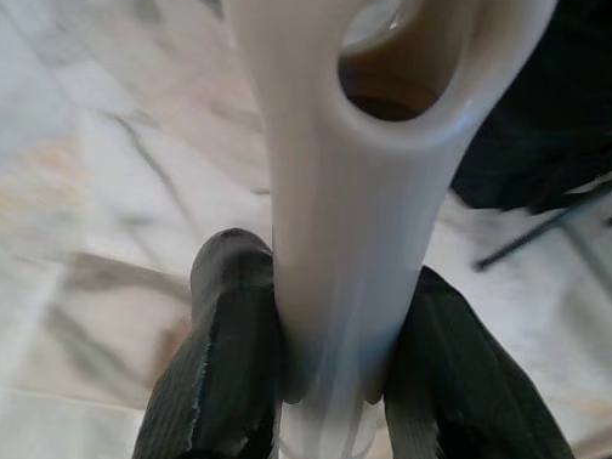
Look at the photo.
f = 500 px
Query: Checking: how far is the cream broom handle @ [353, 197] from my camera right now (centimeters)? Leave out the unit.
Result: 5.8
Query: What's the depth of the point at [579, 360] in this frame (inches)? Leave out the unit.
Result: 37.4
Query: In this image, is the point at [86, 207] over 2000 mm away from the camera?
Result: No.
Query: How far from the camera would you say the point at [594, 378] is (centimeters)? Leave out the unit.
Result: 93.8
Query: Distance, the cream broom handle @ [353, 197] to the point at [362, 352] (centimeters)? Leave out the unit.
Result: 2.7
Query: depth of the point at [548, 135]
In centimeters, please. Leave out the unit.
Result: 90.0
